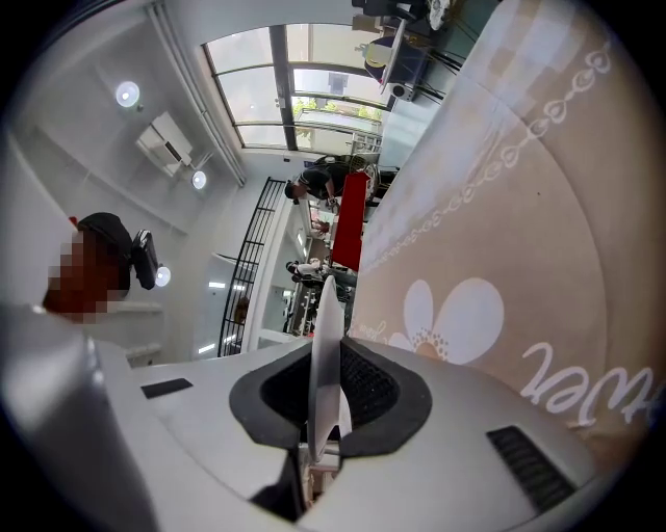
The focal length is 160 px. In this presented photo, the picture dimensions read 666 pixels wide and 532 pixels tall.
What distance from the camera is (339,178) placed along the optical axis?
171.6cm

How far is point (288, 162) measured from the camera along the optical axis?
4411 mm

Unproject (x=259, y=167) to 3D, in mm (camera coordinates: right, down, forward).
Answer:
(-2656, -3269, 4729)

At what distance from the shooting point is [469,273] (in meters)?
0.11

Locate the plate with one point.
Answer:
[325, 343]

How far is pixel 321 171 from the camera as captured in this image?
163.7 cm

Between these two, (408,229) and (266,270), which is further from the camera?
(266,270)

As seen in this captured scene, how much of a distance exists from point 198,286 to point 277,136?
5.54m

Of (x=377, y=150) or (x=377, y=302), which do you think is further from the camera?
(x=377, y=150)

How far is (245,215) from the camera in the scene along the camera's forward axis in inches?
195.49

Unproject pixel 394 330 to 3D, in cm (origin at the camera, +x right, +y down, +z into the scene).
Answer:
(8.6, 10.2, 21.0)

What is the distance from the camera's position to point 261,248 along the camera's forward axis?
4818 mm

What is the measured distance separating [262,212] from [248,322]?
3.58 metres

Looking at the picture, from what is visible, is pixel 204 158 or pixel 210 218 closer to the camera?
pixel 204 158

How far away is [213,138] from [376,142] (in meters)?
4.47

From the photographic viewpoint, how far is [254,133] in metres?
3.71

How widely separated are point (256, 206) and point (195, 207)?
230.0 centimetres

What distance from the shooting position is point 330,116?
10.429 feet
